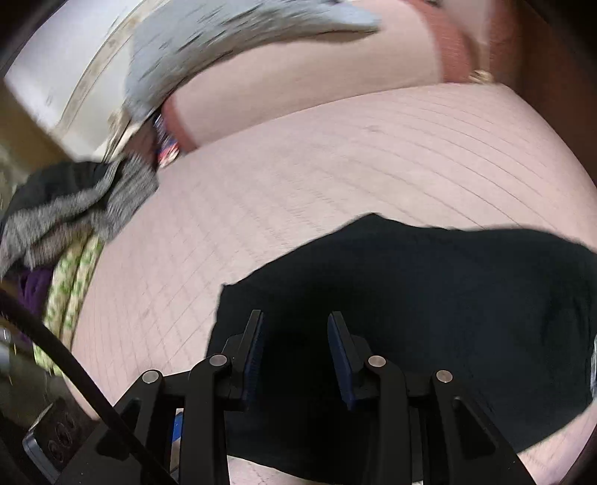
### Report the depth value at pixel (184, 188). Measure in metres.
~0.431m

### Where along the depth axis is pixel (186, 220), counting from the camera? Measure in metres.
~0.362m

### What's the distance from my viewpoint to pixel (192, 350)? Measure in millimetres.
~231mm

